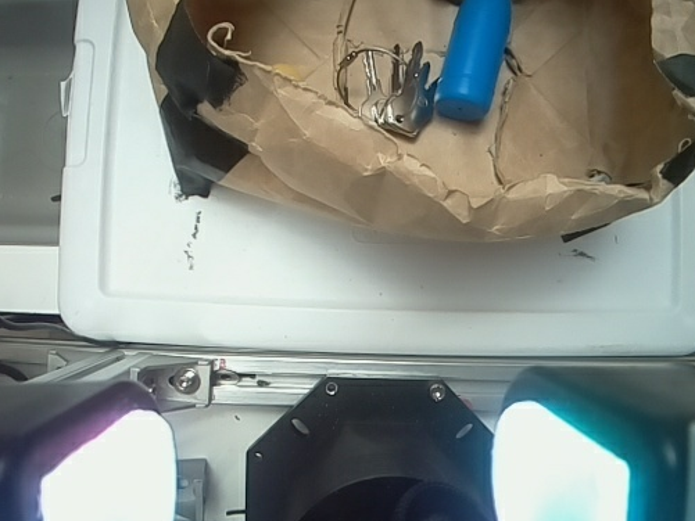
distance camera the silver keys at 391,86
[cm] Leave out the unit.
28.1
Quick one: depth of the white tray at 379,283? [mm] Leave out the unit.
279
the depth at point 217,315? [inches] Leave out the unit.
10.7
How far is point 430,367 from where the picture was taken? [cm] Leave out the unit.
27.7
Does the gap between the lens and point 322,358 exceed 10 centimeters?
Yes.
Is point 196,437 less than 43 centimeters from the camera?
Yes.
